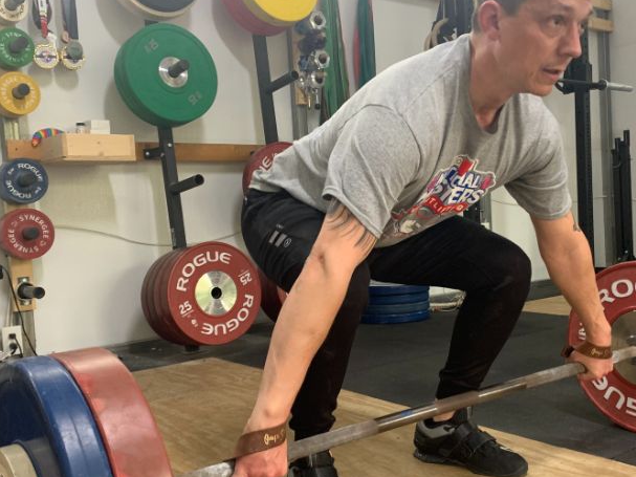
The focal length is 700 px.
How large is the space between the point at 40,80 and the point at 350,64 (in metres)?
1.68

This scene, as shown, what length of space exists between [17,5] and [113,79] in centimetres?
51

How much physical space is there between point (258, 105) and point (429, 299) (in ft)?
4.62

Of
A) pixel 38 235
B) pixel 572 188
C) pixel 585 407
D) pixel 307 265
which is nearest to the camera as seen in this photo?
pixel 307 265

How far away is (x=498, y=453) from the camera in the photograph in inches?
57.5

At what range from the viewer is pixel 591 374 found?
1429mm

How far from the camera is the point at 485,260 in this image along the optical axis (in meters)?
1.45

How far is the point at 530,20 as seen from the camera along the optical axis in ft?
3.59

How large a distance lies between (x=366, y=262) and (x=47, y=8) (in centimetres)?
231

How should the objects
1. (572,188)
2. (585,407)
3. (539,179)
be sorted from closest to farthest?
(539,179), (585,407), (572,188)

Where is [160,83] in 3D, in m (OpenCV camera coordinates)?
(-0.70, -0.69, 3.22)

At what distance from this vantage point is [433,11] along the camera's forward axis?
454cm

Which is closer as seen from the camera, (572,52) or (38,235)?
(572,52)

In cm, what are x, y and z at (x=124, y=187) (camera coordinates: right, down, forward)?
(-91, -24, 341)

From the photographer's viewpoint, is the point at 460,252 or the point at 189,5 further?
the point at 189,5

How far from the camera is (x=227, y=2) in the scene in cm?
356

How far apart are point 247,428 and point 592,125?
211 inches

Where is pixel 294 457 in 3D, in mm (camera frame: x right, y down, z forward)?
(-31, 301, 959)

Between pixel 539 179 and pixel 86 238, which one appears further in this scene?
pixel 86 238

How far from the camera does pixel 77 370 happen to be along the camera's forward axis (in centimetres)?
84

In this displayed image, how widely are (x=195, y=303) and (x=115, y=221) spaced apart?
0.65m

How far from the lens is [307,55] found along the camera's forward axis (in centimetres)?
369

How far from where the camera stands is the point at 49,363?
86 cm
